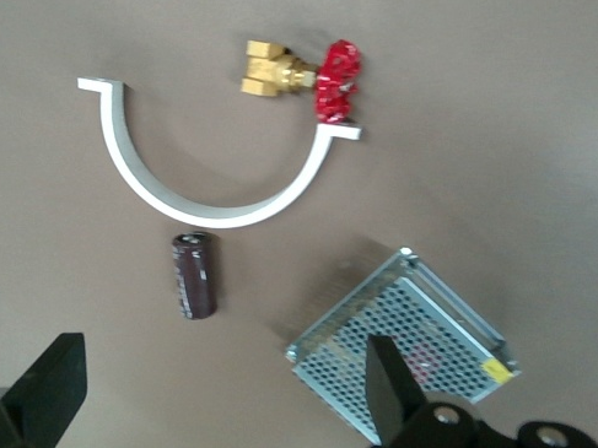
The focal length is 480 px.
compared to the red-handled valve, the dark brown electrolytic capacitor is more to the left in this shot.
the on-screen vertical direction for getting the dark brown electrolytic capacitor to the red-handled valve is up
